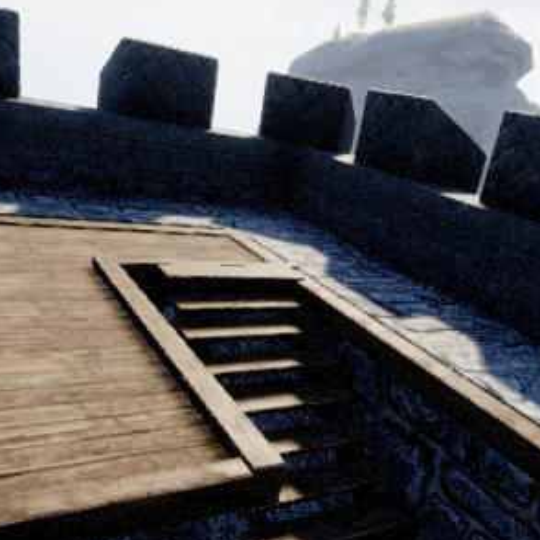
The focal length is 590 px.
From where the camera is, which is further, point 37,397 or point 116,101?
point 116,101

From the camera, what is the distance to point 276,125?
992 cm

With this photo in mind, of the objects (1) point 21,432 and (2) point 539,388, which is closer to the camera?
(1) point 21,432

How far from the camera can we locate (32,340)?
3.82 meters

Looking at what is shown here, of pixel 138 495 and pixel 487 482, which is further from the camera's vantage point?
pixel 487 482

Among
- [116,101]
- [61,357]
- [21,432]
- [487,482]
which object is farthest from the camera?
[116,101]

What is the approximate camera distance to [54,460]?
267 centimetres

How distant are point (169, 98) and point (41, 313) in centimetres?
531

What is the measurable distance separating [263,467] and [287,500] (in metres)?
1.70

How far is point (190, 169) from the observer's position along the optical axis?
899 centimetres

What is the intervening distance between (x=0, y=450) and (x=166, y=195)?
21.4 ft

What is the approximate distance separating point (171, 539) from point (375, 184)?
630 cm

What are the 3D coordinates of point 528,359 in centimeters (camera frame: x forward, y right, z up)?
(491, 227, -78)

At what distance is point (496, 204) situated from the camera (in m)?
6.28

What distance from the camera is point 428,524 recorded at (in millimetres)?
4606

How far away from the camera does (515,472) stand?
3.88 m

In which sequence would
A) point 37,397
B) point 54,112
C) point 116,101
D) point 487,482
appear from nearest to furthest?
point 37,397 < point 487,482 < point 54,112 < point 116,101

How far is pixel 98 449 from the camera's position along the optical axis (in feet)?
9.17

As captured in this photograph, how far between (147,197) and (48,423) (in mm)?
6168

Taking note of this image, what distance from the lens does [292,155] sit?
9.55 m

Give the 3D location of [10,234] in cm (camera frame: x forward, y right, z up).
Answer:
(597, -246, 30)

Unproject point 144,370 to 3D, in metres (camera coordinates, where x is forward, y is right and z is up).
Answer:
(3.65, -0.76, -0.63)

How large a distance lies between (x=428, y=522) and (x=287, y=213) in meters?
5.86
